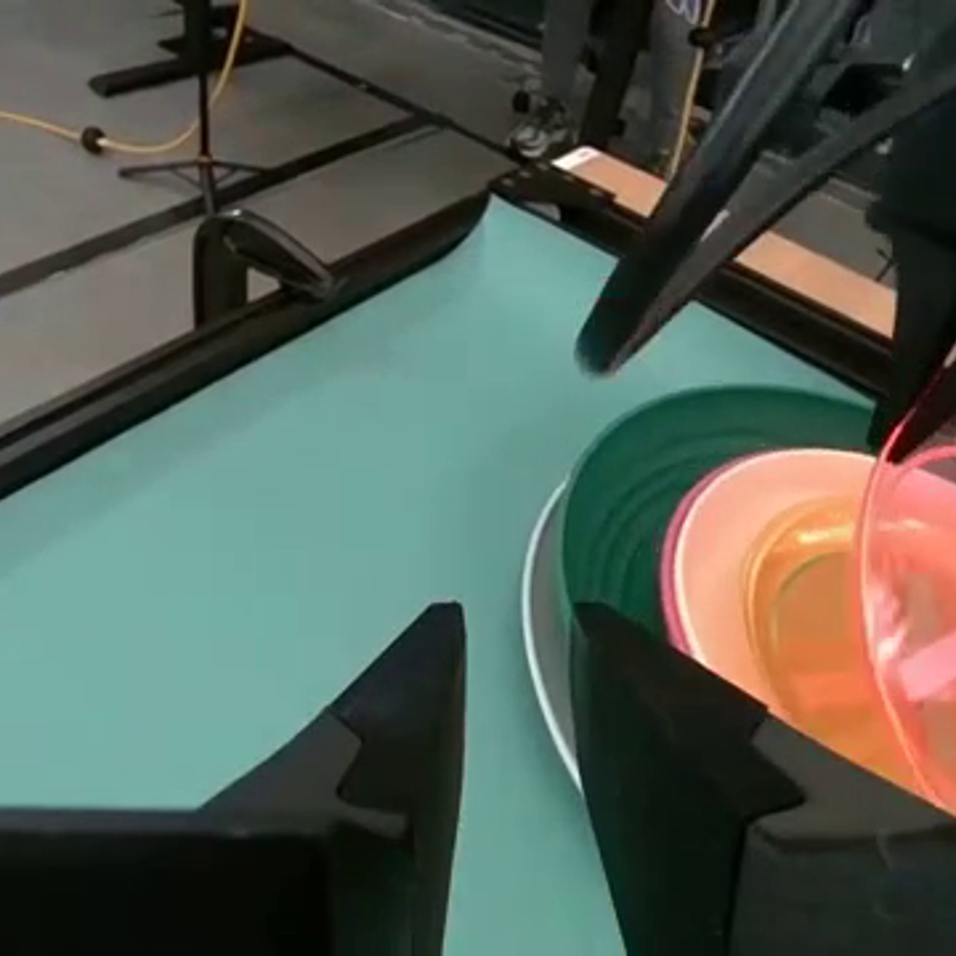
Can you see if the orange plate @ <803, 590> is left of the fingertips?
no
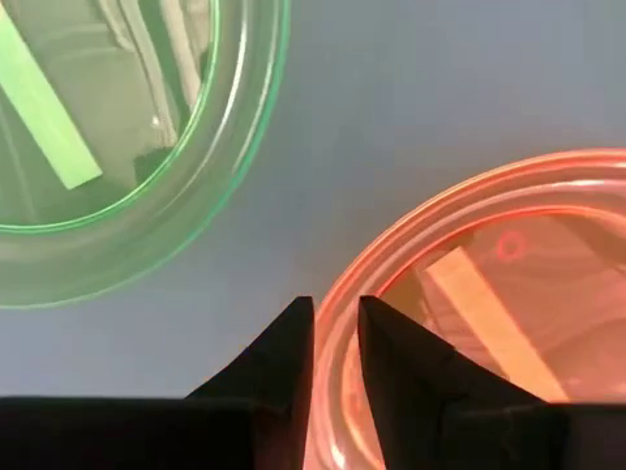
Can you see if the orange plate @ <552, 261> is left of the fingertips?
no
